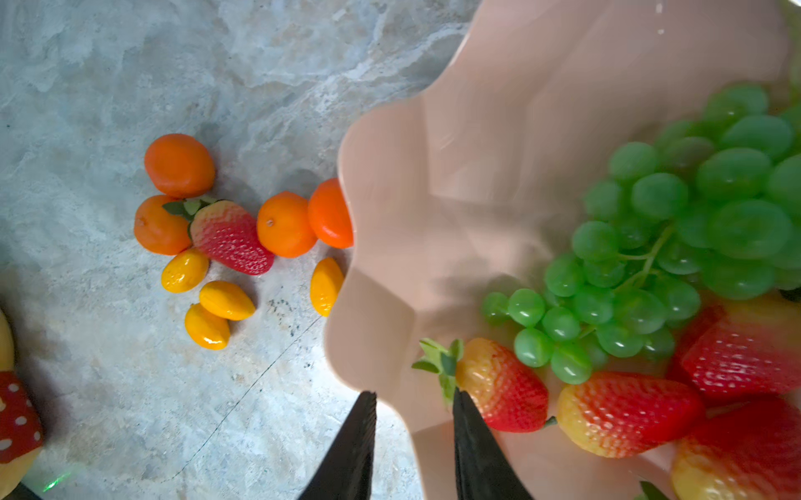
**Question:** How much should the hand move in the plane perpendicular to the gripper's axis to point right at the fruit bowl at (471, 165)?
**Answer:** Move the gripper 0.036 m to the right and 0.054 m up.

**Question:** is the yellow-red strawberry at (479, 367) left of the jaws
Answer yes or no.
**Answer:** No

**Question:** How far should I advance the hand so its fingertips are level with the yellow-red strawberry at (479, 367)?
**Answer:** It's 0.038 m.

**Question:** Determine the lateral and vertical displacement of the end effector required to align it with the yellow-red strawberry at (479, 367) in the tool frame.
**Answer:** The in-plane displacement from the gripper axis to the yellow-red strawberry at (479, 367) amounts to 0.035 m to the right and 0.026 m down.

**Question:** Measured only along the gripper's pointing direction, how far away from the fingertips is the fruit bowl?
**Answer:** I'd say 0.102 m.

